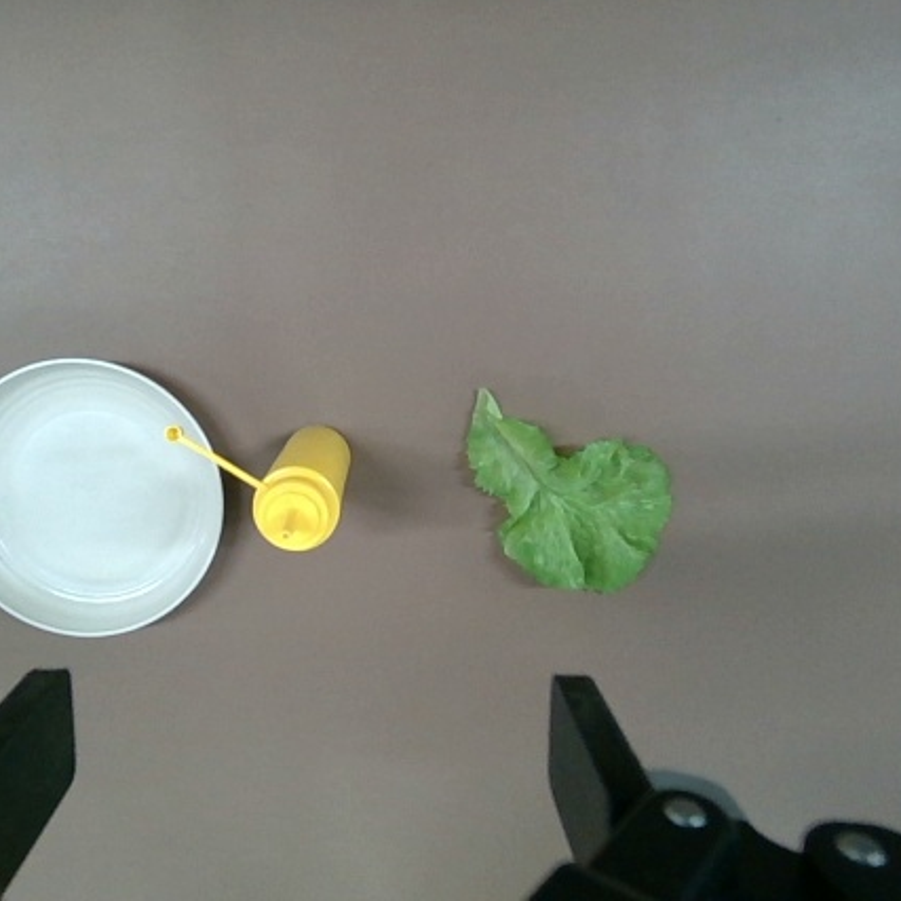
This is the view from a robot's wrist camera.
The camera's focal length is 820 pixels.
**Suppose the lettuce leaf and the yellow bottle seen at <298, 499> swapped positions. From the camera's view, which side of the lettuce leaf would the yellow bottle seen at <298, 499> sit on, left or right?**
Right.

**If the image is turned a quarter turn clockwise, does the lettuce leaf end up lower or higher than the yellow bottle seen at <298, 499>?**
Lower.

